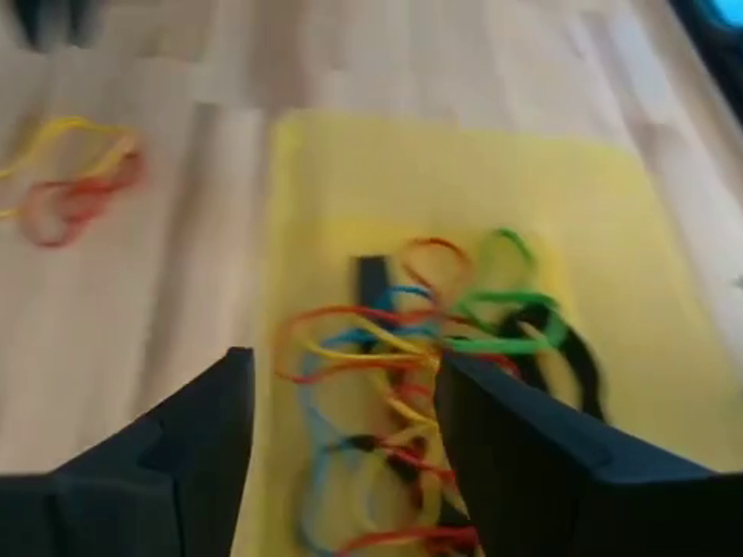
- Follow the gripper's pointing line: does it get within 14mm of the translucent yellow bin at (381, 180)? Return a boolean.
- False
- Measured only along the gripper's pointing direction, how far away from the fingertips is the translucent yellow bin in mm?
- 179mm
